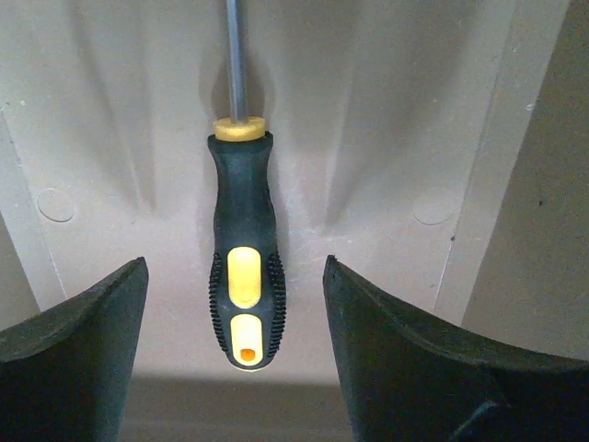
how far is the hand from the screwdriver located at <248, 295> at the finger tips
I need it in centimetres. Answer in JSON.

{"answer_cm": 1.2}

